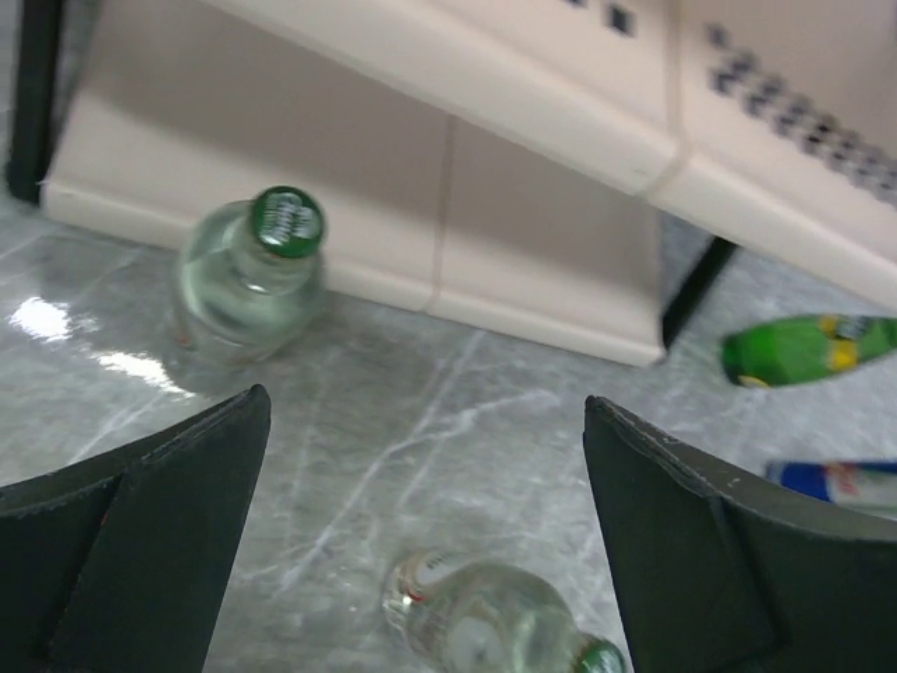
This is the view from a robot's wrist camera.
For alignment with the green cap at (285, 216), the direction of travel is left.
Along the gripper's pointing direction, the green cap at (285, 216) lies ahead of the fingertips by 7.2 centimetres.
